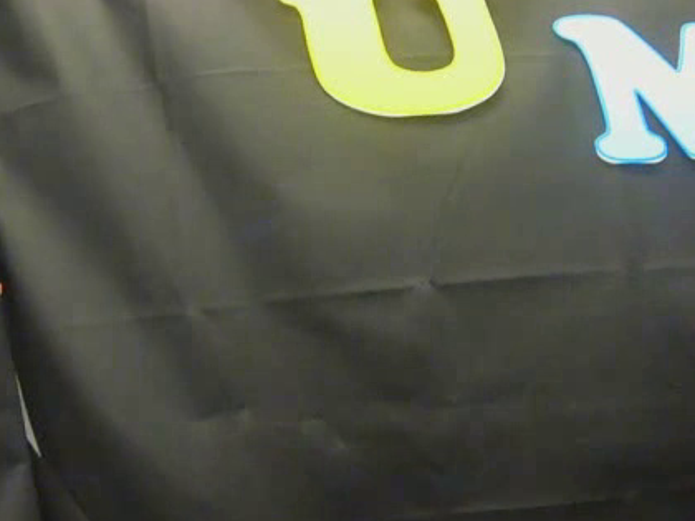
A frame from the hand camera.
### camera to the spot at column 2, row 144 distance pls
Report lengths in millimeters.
664mm.

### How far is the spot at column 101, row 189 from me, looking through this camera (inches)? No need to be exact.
28in.

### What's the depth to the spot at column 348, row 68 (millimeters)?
773mm.

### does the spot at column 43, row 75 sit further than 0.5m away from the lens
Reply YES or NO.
YES.

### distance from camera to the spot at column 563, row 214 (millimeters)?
746mm.

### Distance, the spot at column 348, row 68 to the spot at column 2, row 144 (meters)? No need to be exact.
0.51m.

